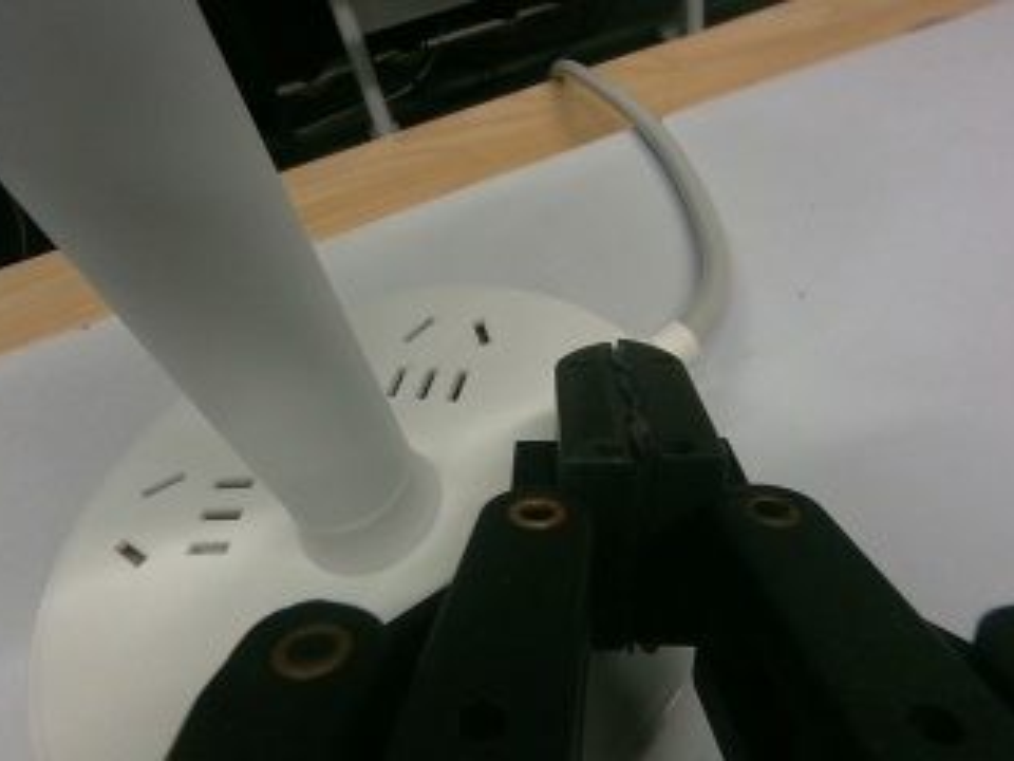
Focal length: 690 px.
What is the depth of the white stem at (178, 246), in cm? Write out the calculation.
True size: about 2.2 cm
Endpoints: (112, 302), (275, 166)
Size in pixels = sqrt((275 - 112)^2 + (302 - 166)^2) = 212 px
Depth = focal length * true size / size in pixels = 690 * 2.2 / 212 = 7.2 cm
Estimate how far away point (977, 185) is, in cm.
19.2
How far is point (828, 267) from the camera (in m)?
0.180
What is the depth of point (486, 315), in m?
0.143
